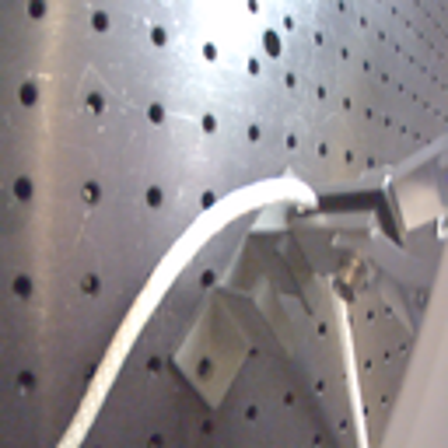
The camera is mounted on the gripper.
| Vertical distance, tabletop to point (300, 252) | 3 centimeters |
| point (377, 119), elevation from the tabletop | 0 centimeters |
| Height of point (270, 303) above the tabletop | 3 centimeters |
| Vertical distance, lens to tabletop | 12 centimeters |
